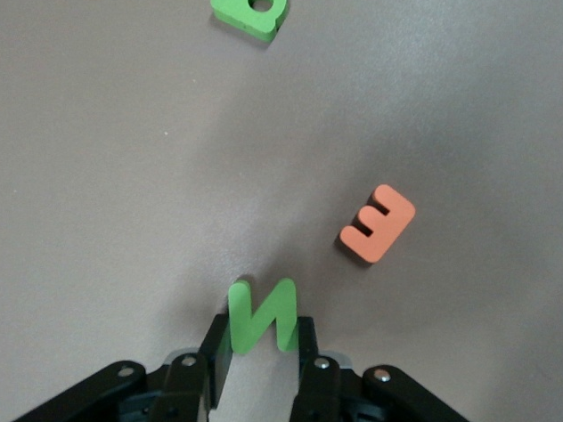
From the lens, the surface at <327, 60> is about 161 millimetres away.
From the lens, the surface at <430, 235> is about 156 millimetres away.
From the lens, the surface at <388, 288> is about 156 millimetres away.
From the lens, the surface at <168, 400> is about 90 millimetres away.
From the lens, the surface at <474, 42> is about 156 millimetres away.
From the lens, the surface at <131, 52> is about 169 millimetres away.
